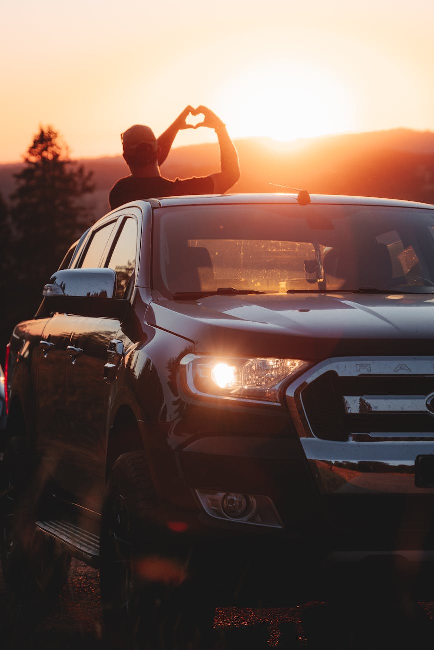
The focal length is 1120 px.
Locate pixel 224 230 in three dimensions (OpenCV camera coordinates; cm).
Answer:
(3, -47, 556)

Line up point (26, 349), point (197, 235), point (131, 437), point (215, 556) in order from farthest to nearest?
point (26, 349), point (197, 235), point (131, 437), point (215, 556)

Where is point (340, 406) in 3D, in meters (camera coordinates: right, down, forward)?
(0.42, 0.28, 3.80)

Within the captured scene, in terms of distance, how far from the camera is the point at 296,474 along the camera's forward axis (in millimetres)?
3732

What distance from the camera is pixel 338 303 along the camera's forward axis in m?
4.62

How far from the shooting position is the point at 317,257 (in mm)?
5539

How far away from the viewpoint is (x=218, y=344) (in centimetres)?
402

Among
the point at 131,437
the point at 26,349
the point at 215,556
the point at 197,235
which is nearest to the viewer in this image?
the point at 215,556

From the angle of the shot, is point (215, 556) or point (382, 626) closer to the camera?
point (215, 556)

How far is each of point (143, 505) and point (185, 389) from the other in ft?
1.47

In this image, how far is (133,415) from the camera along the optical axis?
444cm

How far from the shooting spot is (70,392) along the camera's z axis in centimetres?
564

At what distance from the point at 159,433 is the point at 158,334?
1.82 ft

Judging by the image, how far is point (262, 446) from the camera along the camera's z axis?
12.4ft

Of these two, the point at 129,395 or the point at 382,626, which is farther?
the point at 382,626

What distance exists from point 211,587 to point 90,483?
154 cm

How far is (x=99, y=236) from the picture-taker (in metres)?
6.65

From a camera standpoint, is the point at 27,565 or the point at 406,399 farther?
the point at 27,565

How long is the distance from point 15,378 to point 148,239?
86.7 inches

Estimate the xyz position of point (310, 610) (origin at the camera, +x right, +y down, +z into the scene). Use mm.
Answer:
(479, 1461, 5715)

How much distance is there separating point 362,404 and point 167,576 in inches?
35.5

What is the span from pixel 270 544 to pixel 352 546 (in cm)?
27

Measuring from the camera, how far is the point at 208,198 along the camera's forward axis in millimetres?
5867
